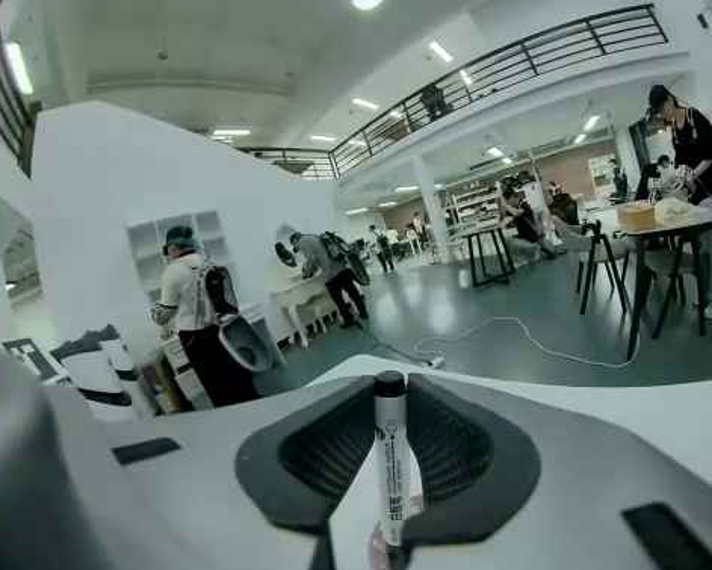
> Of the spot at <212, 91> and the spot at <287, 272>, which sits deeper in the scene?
The spot at <212, 91>.
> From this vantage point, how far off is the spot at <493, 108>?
Approximately 274 cm.
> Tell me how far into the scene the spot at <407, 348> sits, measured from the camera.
Approximately 201 cm.
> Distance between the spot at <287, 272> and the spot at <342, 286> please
Approximately 77 cm.
